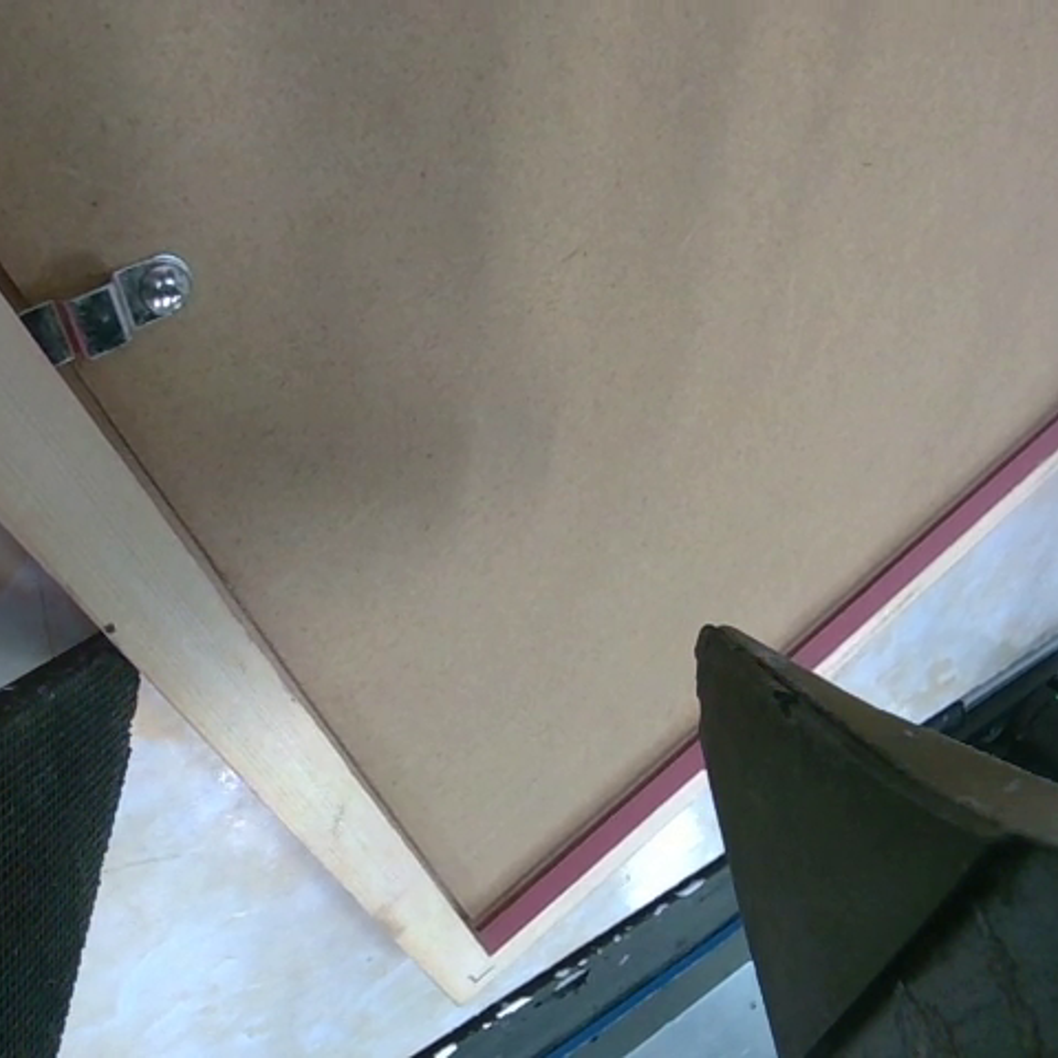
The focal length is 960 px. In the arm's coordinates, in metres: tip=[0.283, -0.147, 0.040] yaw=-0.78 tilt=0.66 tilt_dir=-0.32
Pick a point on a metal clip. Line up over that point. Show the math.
Metal clip: pixel (87, 325)
Where the gripper would land: (340, 579)
Offset right in the picture ≈ -0.034 m
Offset up in the picture ≈ 0.055 m
Picture right, in the arm's axes = (cos(yaw), sin(yaw)) = (cos(-0.78), sin(-0.78)) = (0.711, -0.703)
Picture up, in the arm's axes = (-sin(yaw), cos(yaw)) = (0.703, 0.711)
Move = offset right × picture right + offset up × picture up = -0.034 × (0.711, -0.703) + 0.055 × (0.703, 0.711) = (0.014, 0.063) m
Goal = tip + move = (0.283, -0.147) + (0.014, 0.063) = (0.297, -0.084) m
Distance to move = √(0.014² + 0.063²) = 0.065 m
Lined up already (within 0.02 m)? 0.065 ≥ 0.02, so no
